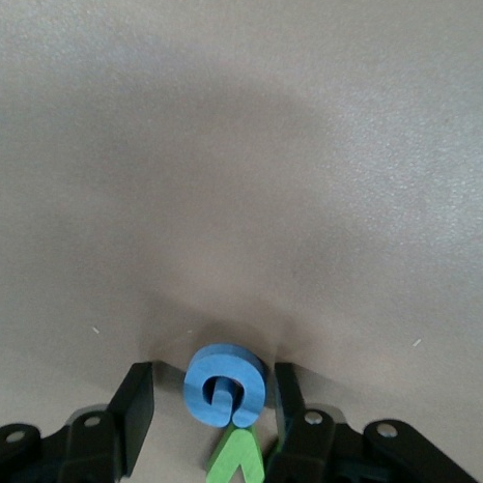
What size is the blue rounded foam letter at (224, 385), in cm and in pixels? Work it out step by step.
Physical size ~ 3.0 cm
Endpoints: (224, 344), (224, 426)
Apparent size = 426 - 344 = 82 px
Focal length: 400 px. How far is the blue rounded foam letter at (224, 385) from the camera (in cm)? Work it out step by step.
Distance = focal length * physical size / apparent size = 400 * 3.0 / 82 = 14.6 cm
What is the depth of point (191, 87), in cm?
13.3
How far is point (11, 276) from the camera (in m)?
0.153
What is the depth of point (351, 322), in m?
0.147
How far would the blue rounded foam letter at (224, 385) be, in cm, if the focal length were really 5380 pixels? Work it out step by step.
Distance = focal length * physical size / apparent size = 5380 * 3.0 / 82 = 196.8 cm
